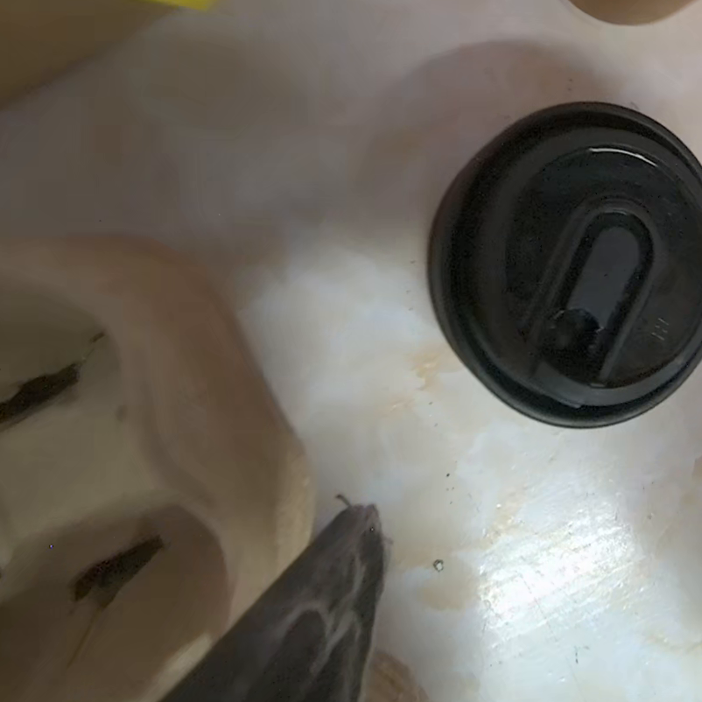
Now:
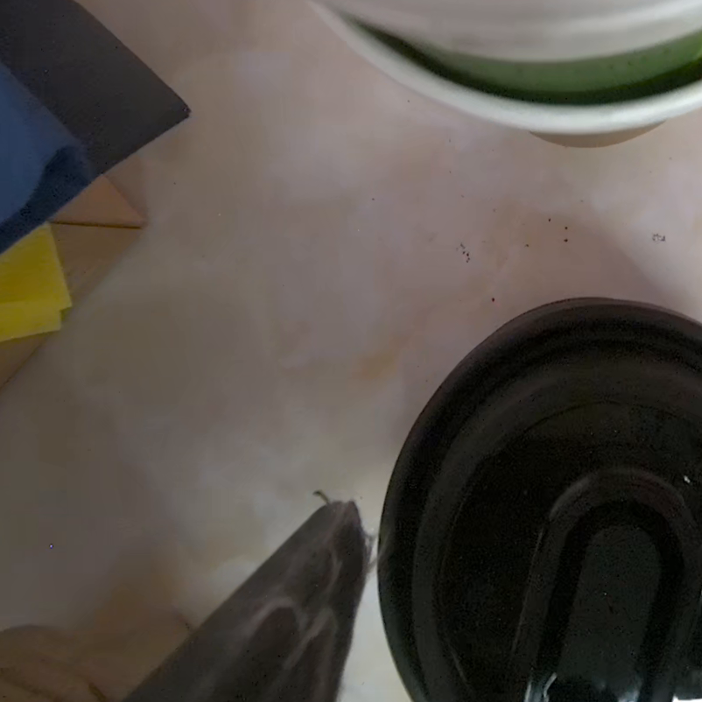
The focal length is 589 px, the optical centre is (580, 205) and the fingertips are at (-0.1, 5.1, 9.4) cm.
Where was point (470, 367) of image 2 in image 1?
[517, 132]
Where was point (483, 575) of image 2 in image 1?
[529, 237]
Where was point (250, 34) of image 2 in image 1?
out of view
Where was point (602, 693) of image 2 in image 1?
[592, 319]
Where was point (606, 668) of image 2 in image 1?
[597, 305]
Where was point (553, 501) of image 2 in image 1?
[579, 205]
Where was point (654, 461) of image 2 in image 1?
[642, 196]
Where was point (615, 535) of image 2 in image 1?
[614, 233]
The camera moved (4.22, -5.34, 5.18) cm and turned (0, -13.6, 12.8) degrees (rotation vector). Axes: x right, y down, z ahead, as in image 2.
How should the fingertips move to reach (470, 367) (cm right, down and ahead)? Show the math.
Same point in image 1: (517, 132)
Lens distortion: small
With the camera's turn undone = (517, 132) rotated by (0, 13.6, -12.8) degrees = (642, 132)
Shift in y = 132 - 367 = -235 px
Pixels from centre = 132 - 205 = -73 px
Depth = (focal length * move down - pixels from centre * move ahead) / shift = (589 * (-5.34) - (-73) * 5.18) / (-235) = (-3145.26 - (-378.14)) / (-235) = -2767.12 / (-235) = 11.8 cm
Right of the camera: about -2.2 cm
Down from the camera: about 3.0 cm
Offset = (right, down, depth) - fingertips = (-2.2, 3.0, 11.8) - (-0.1, 5.1, 9.4) = (-2.1, -2.1, 2.4) cm
Between the fingers? no
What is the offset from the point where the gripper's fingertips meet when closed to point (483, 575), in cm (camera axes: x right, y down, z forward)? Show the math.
Same point in image 1: (529, 237)
Lens distortion: small
With the camera's turn undone = (529, 237) rotated by (0, 13.6, -12.8) degrees = (677, 232)
Shift in y = 232 - 575 = -343 px
Pixels from centre = 232 - 205 = 27 px
Depth = (focal length * move down - pixels from centre * move ahead) / shift = (589 * (-5.34) - 27 * 5.18) / (-343) = (-3145.26 - 139.86) / (-343) = -3285.12 / (-343) = 9.6 cm
Right of the camera: about -1.6 cm
Down from the camera: about 5.7 cm
Offset = (right, down, depth) - fingertips = (-1.6, 5.7, 9.6) - (-0.1, 5.1, 9.4) = (-1.5, 0.6, 0.2) cm
Between the fingers? yes
